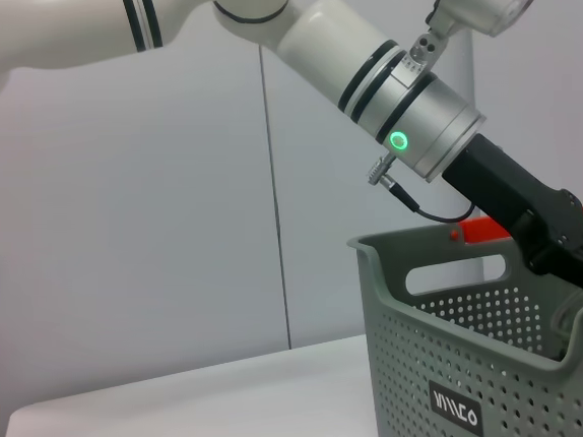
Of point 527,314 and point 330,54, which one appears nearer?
point 330,54

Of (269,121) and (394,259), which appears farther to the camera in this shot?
(269,121)

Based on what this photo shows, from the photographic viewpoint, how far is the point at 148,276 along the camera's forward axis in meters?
0.845

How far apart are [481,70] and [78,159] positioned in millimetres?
574

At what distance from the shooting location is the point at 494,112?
88.6 centimetres

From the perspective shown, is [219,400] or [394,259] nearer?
[394,259]

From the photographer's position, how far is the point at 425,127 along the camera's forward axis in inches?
18.15

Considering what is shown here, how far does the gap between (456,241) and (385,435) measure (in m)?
0.194

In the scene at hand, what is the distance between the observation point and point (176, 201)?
0.842m

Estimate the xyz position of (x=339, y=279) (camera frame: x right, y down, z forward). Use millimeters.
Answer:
(73, 93, 927)

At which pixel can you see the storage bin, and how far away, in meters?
[446,327], 0.382 meters

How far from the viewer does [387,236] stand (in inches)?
21.94

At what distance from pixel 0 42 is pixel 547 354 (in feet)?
1.838

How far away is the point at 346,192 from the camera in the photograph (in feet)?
2.993

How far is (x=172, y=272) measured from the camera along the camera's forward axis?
0.853 meters

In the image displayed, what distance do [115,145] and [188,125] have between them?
9.8 centimetres

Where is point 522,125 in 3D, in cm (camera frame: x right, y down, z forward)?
(31.2, -12.5, 83.4)

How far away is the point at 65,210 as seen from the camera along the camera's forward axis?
0.803 metres
